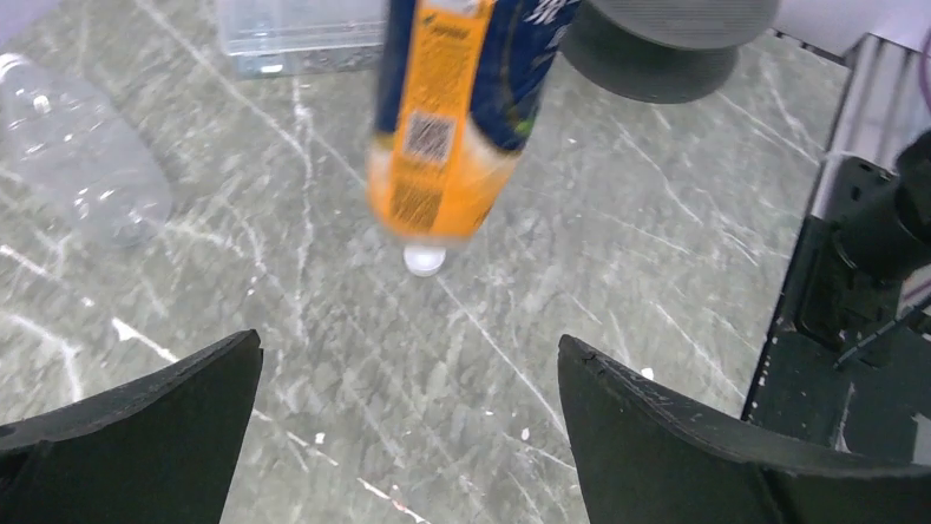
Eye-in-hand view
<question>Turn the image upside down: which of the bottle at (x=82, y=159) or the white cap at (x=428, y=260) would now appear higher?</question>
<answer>the white cap</answer>
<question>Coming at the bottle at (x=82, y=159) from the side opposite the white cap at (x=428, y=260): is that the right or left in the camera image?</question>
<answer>left</answer>
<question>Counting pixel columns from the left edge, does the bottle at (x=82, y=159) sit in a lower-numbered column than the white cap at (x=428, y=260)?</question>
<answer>yes</answer>
